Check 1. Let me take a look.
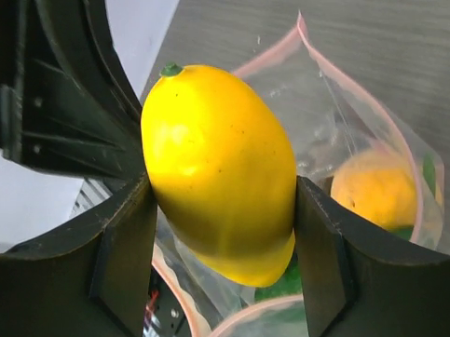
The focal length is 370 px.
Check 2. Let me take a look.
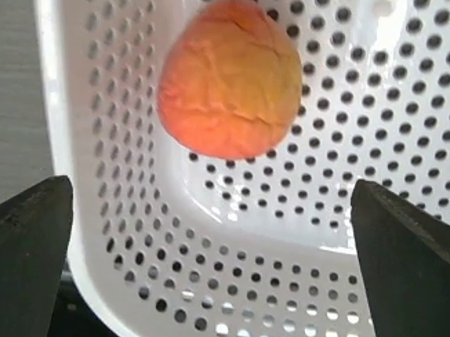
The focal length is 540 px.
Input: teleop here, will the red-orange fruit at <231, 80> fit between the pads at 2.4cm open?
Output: no
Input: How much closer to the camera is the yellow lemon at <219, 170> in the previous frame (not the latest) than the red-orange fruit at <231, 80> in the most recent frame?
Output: 9.6cm
